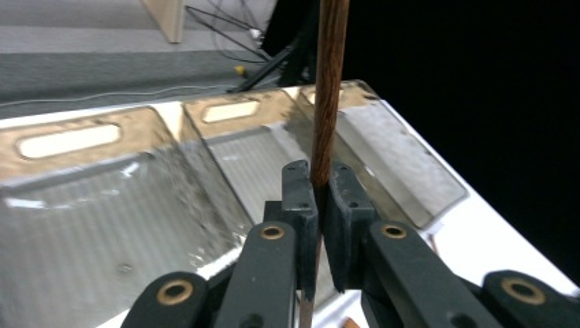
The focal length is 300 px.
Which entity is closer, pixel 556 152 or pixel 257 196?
pixel 257 196

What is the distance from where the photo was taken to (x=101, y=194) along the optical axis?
315 millimetres

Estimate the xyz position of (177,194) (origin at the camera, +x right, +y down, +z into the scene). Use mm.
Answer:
(-128, 34, 336)

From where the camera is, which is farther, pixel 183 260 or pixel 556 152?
pixel 556 152

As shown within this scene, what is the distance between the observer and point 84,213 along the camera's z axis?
0.970 ft

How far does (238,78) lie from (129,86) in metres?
0.582

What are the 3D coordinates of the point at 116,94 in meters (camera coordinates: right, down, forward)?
(-0.776, -0.312, 1.324)

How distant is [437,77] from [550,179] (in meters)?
0.501

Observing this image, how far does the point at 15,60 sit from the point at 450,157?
1.815 m

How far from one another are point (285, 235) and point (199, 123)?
343 mm

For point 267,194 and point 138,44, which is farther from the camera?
point 138,44

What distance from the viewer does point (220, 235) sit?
0.275 m

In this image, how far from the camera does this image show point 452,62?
106.7 cm

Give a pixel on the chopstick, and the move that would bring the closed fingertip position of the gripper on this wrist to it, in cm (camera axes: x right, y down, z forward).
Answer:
(327,96), offset (0.0, -2.5, -3.5)

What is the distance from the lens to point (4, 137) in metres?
0.251

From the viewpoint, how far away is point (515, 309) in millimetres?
50

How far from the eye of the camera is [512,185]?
3.329 ft

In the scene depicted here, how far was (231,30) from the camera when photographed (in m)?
2.001
